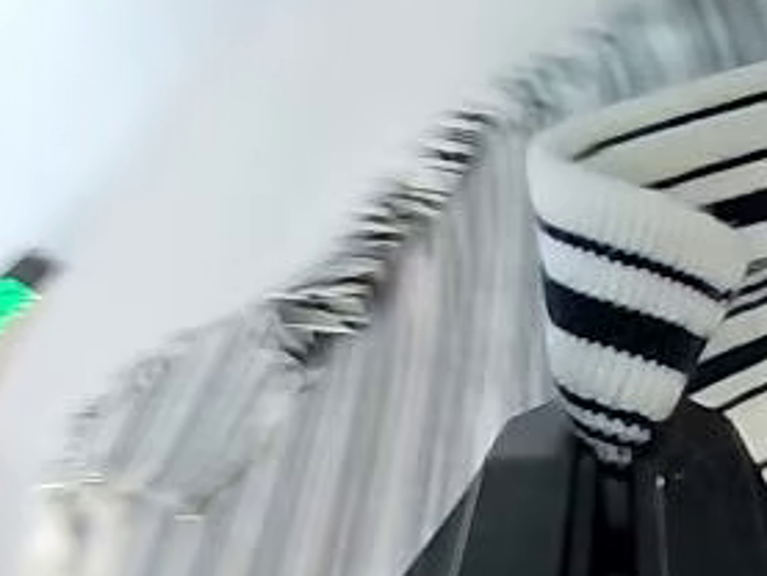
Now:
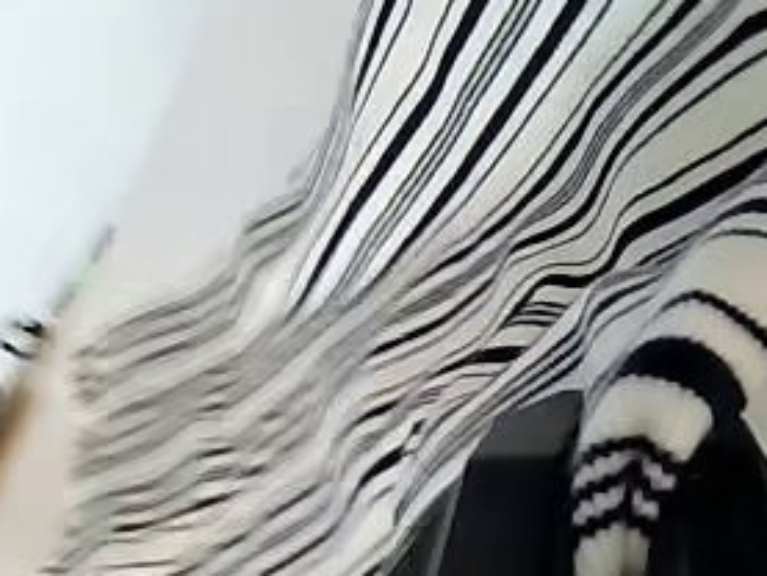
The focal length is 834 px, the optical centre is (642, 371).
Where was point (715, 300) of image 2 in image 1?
moved
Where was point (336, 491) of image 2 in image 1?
out of view
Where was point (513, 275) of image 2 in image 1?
hidden
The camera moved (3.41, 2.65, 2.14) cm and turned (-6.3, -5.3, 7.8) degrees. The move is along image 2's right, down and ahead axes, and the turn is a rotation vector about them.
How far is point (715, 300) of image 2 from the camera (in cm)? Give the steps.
Same point in image 1: it moved, so can't triangulate
Estimated depth ≈ 8.9 cm
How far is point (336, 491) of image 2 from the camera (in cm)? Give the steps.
Same point in image 1: out of view, so can't triangulate
Estimated depth ≈ 21.9 cm
